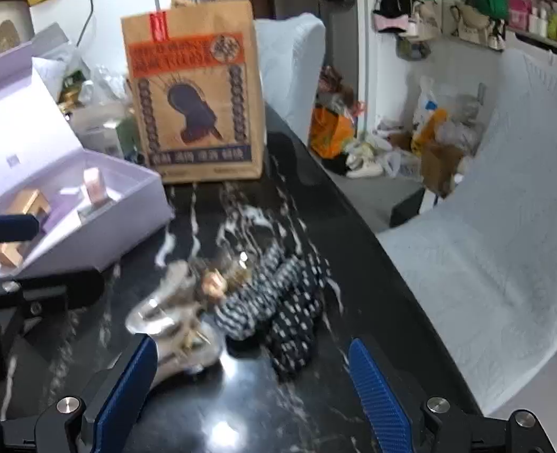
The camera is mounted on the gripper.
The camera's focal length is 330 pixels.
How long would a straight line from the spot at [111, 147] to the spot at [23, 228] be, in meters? Approx. 0.366 m
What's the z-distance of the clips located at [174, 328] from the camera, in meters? Approx. 0.202 m
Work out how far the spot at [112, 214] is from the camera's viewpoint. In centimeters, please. Approx. 29.5 cm
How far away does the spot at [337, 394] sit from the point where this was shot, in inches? Approx. 7.7 in
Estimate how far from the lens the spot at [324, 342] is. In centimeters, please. Approx. 22.9 cm
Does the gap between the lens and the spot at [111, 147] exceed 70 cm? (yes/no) No
